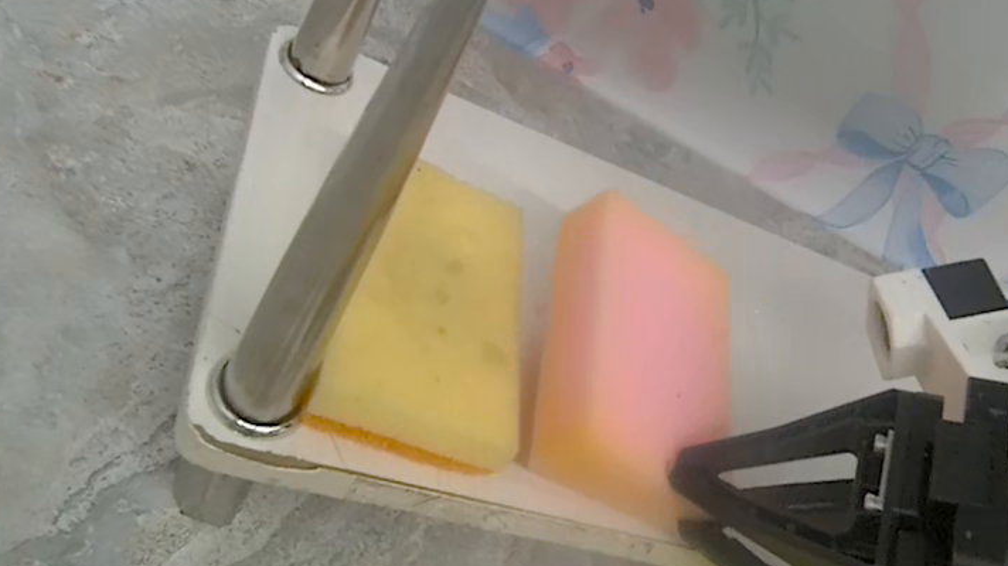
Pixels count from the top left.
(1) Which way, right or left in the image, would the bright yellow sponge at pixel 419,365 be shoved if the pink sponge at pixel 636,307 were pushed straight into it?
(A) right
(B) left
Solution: (B)
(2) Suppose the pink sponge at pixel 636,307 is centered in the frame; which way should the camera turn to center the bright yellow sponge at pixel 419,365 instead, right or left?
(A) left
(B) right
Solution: (A)
